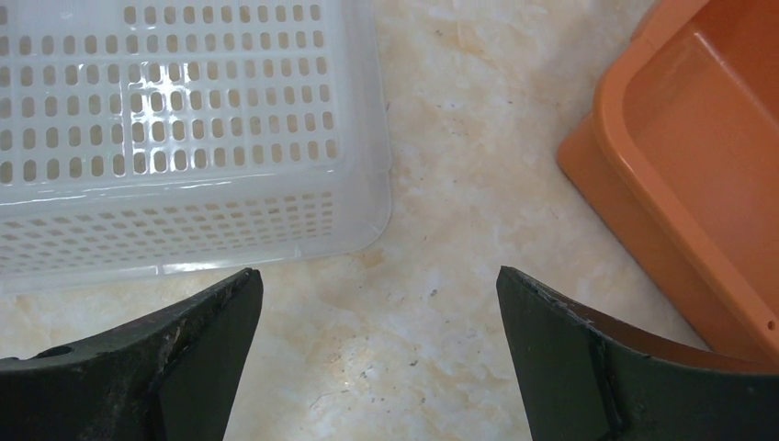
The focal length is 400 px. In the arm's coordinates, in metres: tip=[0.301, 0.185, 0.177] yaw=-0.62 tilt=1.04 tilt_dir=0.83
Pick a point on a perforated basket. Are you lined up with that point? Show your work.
Perforated basket: pixel (196, 146)
Going straight down, the gripper lands at: (338, 282)
Gap right in the picture ≈ -0.083 m
Gap up in the picture ≈ 0.066 m
Picture right, in the arm's axes = (cos(yaw), sin(yaw)) = (cos(-0.62), sin(-0.62)) = (0.814, -0.581)
Picture up, in the arm's axes = (-sin(yaw), cos(yaw)) = (0.581, 0.814)
Move = gap right * picture right + gap up * picture up = -0.083 * (0.814, -0.581) + 0.066 * (0.581, 0.814) = (-0.029, 0.102) m
Target = tip + move = (0.301, 0.185) + (-0.029, 0.102) = (0.272, 0.287) m
Distance to move = sqrt((-0.029)^2 + 0.102^2) = 0.106 m
Lined up (within 0.02 m)? 0.106 >= 0.02, so no
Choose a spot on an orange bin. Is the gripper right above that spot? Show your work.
Orange bin: pixel (669, 155)
Going straight down, the gripper lands at: (338, 282)
Gap right in the picture ≈ 0.309 m
Gap up in the picture ≈ 0.121 m
Picture right, in the arm's axes = (cos(yaw), sin(yaw)) = (cos(-0.62), sin(-0.62)) = (0.814, -0.581)
Picture up, in the arm's axes = (-sin(yaw), cos(yaw)) = (0.581, 0.814)
Move = gap right * picture right + gap up * picture up = 0.309 * (0.814, -0.581) + 0.121 * (0.581, 0.814) = (0.322, -0.081) m
Target = tip + move = (0.301, 0.185) + (0.322, -0.081) = (0.623, 0.104) m
Distance to move = sqrt(0.322^2 + (-0.081)^2) = 0.332 m
Lined up (within 0.02 m)? 0.332 >= 0.02, so no
